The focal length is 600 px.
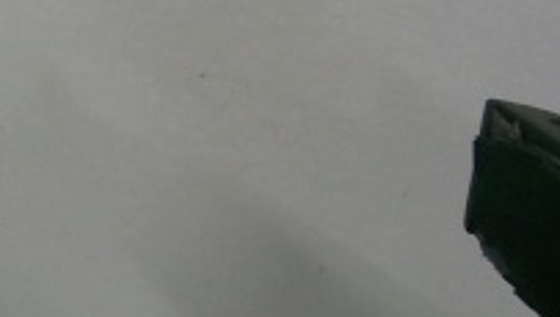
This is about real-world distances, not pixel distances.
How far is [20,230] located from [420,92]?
106 millimetres

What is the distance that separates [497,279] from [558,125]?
0.07 metres

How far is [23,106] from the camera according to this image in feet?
0.47

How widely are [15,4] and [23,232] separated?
0.06 metres

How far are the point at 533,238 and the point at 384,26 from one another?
0.09m

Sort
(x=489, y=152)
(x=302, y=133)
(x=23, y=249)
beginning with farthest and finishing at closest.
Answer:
(x=302, y=133) → (x=23, y=249) → (x=489, y=152)

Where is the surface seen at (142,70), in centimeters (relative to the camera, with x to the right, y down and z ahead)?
(-3.6, -2.3, 15.2)

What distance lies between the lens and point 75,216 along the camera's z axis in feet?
0.45

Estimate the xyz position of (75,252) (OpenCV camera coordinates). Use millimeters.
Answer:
(-47, 22, 135)

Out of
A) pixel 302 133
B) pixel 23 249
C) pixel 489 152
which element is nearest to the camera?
pixel 489 152

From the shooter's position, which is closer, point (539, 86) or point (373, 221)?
point (373, 221)

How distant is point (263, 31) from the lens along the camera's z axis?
0.531 ft

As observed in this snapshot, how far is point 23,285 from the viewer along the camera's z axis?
130mm

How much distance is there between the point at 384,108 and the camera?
0.16 m

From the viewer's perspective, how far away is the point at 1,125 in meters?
0.14

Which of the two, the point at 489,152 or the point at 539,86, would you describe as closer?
the point at 489,152

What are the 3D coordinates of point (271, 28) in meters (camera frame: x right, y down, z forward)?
(-0.003, -0.035, 0.163)

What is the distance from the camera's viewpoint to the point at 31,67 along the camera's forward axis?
14.7cm

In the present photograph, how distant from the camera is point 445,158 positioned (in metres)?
0.16

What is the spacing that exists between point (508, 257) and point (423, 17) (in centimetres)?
9.3

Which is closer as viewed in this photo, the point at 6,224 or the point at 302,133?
the point at 6,224

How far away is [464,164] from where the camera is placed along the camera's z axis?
0.520ft
